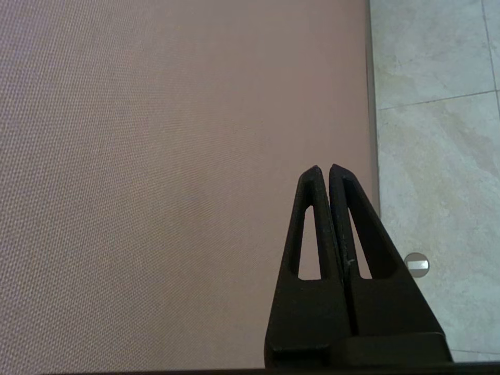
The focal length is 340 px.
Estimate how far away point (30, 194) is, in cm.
16.9
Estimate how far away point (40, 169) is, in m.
0.174
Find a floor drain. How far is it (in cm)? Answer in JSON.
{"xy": [417, 263], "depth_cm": 80.3}
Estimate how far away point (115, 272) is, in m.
0.201
